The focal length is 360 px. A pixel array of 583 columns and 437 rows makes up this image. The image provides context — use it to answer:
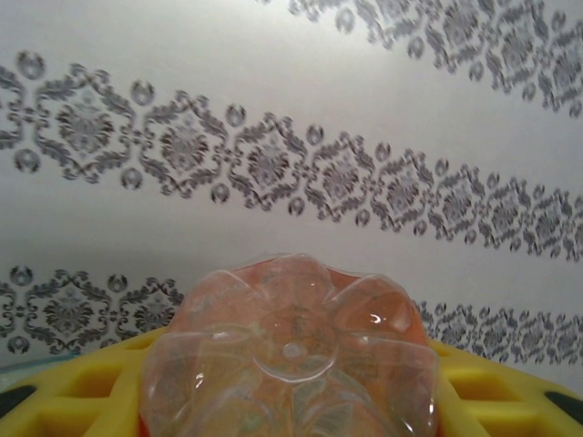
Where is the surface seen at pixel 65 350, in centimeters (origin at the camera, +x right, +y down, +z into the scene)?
(-16.5, 9.7, 26.5)

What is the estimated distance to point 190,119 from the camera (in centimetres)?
23.6

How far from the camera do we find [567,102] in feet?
1.035

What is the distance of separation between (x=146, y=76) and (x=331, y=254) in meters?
0.190

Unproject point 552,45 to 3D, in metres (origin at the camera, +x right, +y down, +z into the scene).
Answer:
(0.221, -0.145, 0.293)

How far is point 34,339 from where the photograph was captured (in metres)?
0.255

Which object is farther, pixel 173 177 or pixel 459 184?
pixel 459 184

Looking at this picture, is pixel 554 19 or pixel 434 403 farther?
pixel 554 19

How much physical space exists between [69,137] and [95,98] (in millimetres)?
29

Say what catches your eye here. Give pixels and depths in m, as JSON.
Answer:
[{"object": "orange-tinted bottle", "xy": [291, 363], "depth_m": 0.070}]

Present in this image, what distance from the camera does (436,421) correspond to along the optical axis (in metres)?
0.064

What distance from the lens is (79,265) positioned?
247 millimetres

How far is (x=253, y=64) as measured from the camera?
0.235 metres

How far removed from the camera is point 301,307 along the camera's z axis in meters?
0.080

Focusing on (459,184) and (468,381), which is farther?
(459,184)

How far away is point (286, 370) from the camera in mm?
69

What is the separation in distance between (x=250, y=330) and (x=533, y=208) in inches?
14.60

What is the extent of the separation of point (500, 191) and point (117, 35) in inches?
13.04
